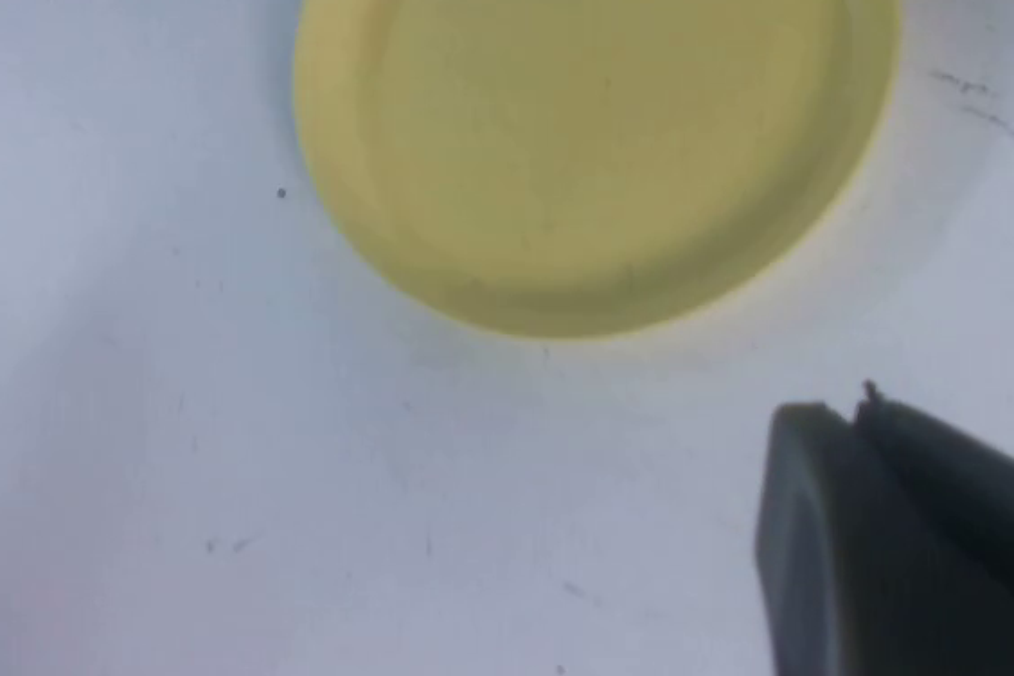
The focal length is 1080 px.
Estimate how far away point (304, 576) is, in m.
0.37
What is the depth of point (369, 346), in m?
0.38
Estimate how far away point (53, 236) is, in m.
0.43
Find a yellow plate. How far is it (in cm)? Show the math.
Position in the image: (595, 54)
Edge pixels: (295, 83), (889, 83)
Size in pixels = 889 − 295 = 594 px
Physical size ≈ 20.2 cm
Depth = focal length × physical size ÷ size in pixels = 1080 × 20.2 ÷ 594 = 36.7 cm
